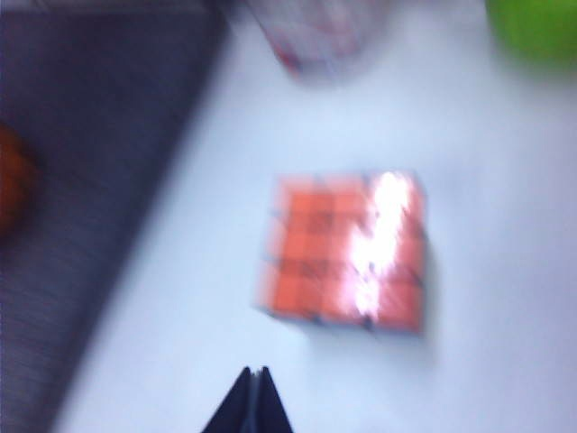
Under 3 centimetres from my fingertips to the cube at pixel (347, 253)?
Nope.
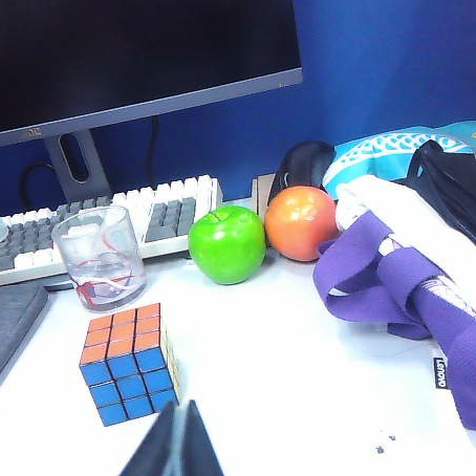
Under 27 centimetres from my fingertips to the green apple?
Nope.
